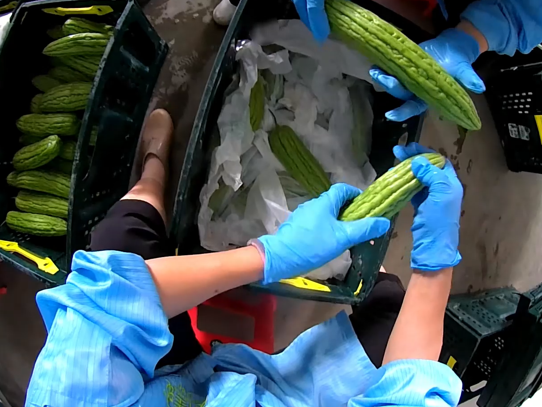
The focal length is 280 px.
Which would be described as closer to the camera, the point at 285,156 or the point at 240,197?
the point at 285,156

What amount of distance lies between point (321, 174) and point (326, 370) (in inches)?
16.08

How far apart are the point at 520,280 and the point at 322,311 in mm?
1146

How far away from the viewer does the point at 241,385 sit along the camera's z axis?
0.23 meters

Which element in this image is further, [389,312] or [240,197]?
[240,197]

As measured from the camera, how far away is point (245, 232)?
653 millimetres

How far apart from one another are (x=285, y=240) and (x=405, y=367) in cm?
22.5

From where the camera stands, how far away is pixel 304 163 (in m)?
0.61

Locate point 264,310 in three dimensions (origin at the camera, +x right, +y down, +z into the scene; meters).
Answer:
(-0.022, 0.274, 0.674)

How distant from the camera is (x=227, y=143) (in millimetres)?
528

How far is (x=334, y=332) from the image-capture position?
1.348 ft

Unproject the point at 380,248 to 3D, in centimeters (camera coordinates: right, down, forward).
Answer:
(21.0, 8.7, 49.9)

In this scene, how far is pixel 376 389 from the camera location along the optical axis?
0.903ft

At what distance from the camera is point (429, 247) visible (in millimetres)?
272

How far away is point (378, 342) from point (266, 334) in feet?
1.23

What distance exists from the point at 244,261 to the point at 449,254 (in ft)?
0.75

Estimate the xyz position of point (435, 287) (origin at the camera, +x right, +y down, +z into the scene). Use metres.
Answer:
(0.193, 0.100, 0.274)

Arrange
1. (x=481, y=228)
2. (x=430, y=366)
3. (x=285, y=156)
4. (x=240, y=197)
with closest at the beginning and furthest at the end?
(x=430, y=366) → (x=285, y=156) → (x=240, y=197) → (x=481, y=228)

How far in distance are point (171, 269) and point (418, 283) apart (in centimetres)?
28.9

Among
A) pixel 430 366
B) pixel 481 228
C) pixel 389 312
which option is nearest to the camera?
pixel 430 366

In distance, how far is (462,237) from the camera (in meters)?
0.85

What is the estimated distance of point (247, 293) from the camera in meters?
0.68

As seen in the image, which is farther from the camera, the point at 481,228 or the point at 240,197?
the point at 481,228
